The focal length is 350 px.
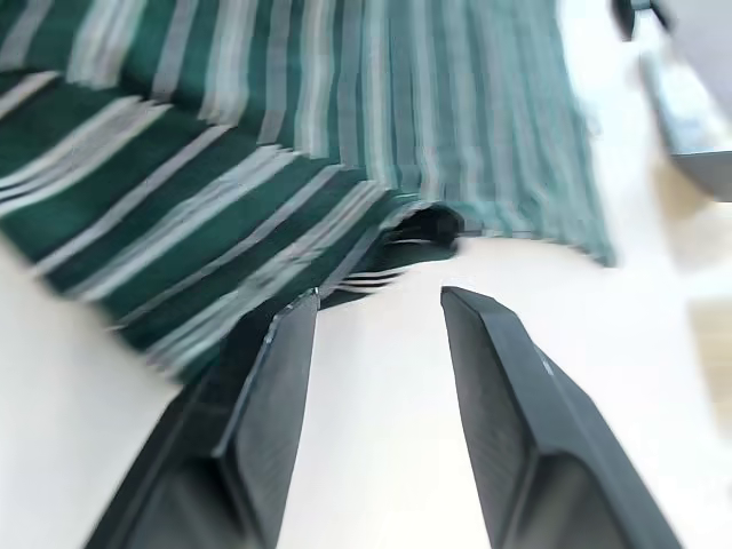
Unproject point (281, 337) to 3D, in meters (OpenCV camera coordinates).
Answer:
(-0.018, 0.009, 0.070)

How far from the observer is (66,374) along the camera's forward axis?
102 millimetres

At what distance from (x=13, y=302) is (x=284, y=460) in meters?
0.095

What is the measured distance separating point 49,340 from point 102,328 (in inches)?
0.52

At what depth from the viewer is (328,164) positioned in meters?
0.158

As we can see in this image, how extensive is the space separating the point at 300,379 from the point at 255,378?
0.96 inches

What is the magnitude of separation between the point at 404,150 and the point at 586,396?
0.169m

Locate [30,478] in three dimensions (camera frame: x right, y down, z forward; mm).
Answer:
(-93, 52, 93)

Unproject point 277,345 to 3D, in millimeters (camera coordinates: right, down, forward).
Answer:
(-18, 11, 67)

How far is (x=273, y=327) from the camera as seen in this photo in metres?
0.068

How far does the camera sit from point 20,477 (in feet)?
0.302

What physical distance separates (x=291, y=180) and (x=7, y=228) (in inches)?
3.57

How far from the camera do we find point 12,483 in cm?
9.1

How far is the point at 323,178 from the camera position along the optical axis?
0.154m

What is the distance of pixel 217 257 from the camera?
0.408 feet

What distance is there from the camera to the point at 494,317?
7.1cm

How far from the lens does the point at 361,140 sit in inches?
6.96

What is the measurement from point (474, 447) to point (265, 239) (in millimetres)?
104
